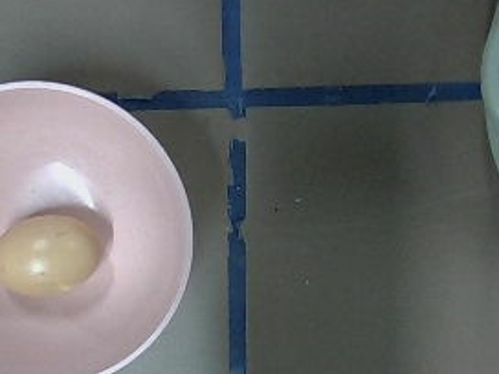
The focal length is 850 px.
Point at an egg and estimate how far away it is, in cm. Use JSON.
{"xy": [46, 253], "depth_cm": 43.3}
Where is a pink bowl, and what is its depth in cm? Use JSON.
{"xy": [22, 149], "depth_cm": 44.8}
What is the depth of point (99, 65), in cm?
44.8
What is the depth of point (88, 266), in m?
0.443
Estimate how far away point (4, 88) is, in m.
0.388
